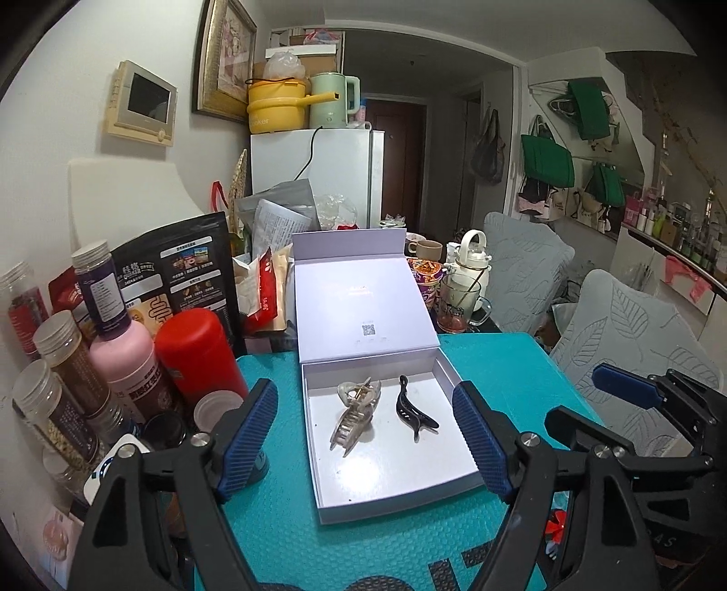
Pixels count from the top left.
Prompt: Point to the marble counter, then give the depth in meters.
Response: not visible

Prompt: Can the camera see the black pouch right now?
Response: yes

Prompt: Compare the depth of the point at 323,327 and the black hair clip. Which is farther?
Response: point at 323,327

Prompt: Are the camera and the pink bottle at pixel 129,363 less than 0.44 m apart?
Response: yes

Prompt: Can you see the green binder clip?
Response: no

